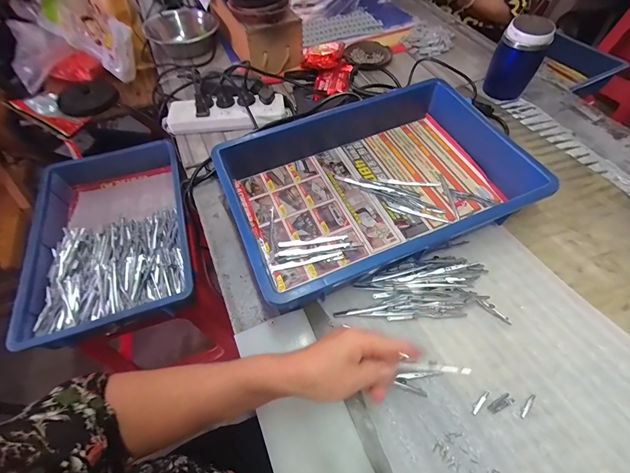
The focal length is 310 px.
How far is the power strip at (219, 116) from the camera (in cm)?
62.6
